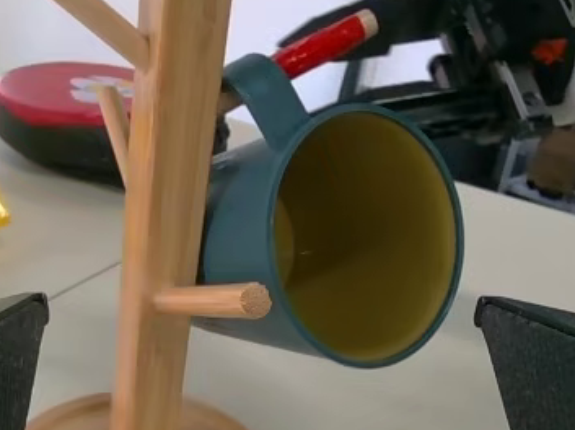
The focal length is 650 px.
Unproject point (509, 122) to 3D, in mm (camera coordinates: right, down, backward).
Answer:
(94, -39, -291)

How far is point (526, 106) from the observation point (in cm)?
28.9

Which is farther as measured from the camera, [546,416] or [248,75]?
[248,75]

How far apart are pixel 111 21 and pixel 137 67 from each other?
0.56 inches

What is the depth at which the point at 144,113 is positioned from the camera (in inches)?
7.34

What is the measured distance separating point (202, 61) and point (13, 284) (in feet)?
0.920

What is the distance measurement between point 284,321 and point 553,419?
4.49 inches

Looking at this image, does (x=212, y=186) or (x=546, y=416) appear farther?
(x=212, y=186)

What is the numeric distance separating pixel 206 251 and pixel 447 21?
155mm

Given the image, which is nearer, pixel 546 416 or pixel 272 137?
pixel 546 416

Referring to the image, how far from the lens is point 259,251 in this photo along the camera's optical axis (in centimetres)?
18.9

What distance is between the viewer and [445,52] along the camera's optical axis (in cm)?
30.4

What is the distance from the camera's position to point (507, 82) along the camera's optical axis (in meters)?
0.283

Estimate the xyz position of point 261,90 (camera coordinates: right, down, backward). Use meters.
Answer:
(-0.008, -0.037, -0.196)

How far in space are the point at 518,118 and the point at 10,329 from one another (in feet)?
0.816

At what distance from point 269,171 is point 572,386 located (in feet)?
0.408

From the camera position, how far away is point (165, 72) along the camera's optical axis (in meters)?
0.180

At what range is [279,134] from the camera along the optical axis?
0.198 m

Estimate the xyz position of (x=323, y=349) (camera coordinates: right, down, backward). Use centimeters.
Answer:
(1.1, 4.2, -19.9)

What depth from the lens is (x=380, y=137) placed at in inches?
8.98

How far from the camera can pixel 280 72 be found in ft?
0.647
